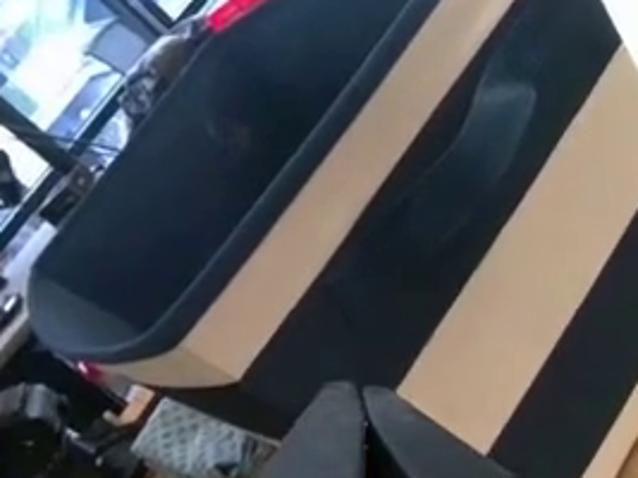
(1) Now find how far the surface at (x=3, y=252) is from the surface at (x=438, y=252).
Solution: 128 inches
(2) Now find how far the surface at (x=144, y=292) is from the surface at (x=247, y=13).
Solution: 9 inches
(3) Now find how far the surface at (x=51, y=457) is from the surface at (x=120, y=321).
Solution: 10 inches
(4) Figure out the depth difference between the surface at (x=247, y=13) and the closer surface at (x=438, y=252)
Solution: 12 inches
